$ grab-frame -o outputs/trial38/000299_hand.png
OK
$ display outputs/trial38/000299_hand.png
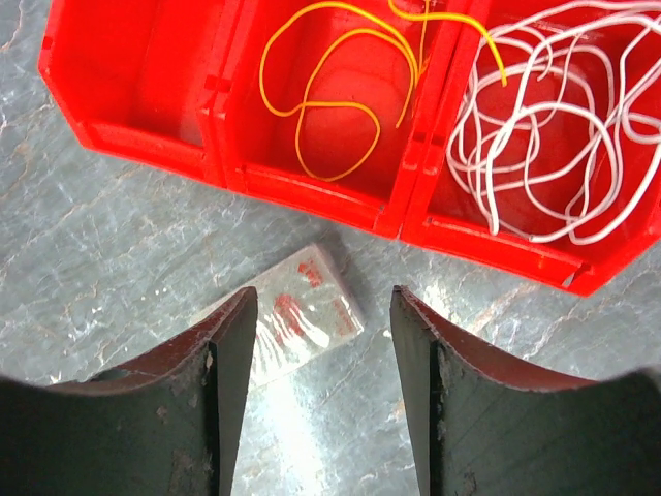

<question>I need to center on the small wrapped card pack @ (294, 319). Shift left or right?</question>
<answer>Left</answer>
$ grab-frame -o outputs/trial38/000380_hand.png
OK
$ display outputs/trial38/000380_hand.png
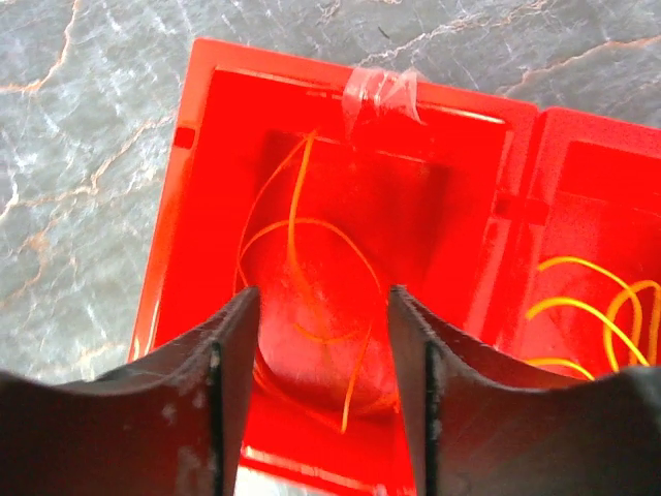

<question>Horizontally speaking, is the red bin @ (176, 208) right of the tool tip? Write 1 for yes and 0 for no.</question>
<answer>0</answer>
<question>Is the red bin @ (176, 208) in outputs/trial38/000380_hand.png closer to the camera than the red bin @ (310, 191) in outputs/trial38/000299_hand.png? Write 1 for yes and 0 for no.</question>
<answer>1</answer>
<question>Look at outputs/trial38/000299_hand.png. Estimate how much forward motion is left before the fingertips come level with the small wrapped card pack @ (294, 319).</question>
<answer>5.7 cm</answer>
